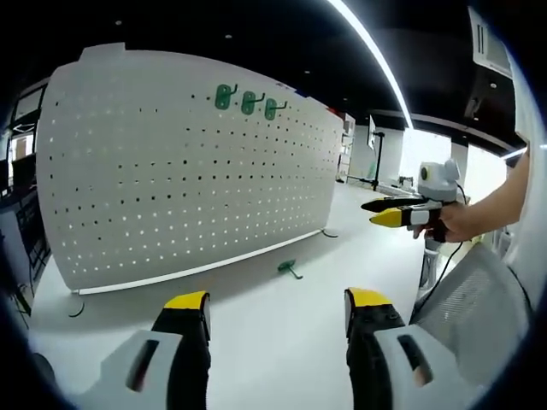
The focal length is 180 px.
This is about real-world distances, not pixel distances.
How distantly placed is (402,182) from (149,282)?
4.232 metres

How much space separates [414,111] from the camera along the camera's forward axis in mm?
3181

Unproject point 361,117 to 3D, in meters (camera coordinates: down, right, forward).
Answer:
(-2.650, 2.492, 4.325)

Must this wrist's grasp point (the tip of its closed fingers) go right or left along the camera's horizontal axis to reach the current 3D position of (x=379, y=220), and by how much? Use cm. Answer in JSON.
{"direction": "right", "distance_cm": 15.3}

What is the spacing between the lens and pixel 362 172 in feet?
15.217

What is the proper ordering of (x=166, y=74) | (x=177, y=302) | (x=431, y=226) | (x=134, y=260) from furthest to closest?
(x=431, y=226)
(x=134, y=260)
(x=166, y=74)
(x=177, y=302)

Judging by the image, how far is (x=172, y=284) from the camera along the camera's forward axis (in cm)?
26.4

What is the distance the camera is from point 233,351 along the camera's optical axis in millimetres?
172

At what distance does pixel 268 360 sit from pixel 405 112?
15.897ft

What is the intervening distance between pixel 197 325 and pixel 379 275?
41.9cm

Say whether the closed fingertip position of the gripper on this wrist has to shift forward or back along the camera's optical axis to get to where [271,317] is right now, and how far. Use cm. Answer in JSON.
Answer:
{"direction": "forward", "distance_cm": 11.6}

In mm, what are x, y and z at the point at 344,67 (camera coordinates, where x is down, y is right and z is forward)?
(-2513, 1230, 2315)

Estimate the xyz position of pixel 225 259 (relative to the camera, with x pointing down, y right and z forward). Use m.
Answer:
(0.103, -0.104, 0.352)

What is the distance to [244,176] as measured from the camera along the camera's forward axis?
32.7cm

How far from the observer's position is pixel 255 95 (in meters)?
0.280

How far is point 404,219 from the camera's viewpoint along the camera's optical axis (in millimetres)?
218

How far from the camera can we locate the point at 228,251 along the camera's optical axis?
1.160ft

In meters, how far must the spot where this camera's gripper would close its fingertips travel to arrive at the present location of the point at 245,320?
0.159

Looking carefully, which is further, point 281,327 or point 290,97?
point 290,97

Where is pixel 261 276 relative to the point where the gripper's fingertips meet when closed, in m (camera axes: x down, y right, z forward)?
(0.081, -0.026, 0.213)

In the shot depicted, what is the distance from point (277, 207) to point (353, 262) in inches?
9.38

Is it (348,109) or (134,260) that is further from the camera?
(348,109)

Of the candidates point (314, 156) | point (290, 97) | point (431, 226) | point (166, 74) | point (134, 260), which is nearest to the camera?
point (166, 74)

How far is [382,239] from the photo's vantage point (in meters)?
0.568

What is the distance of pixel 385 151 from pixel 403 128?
1.009m

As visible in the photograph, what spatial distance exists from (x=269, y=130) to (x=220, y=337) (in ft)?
1.180

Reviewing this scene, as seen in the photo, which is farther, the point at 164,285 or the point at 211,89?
the point at 164,285
